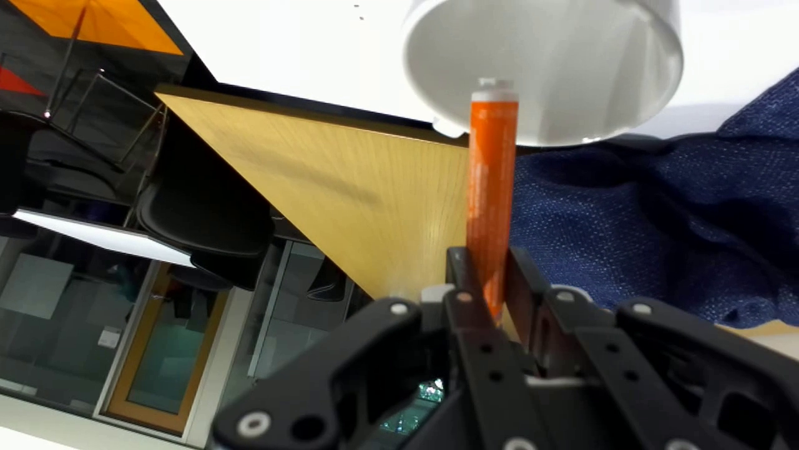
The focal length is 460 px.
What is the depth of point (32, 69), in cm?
227.1
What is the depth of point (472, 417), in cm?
7.7
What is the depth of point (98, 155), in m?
1.74
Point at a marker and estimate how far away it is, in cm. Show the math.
Pixel: (494, 168)
Edges: (467, 202), (511, 205)
Span in pixels = sqrt((511 - 467)**2 + (205 - 202)**2) = 44 px
Physical span ~ 1.5 cm
Depth = focal length * physical span / span in pixels = 460 * 1.5 / 44 = 15.7 cm
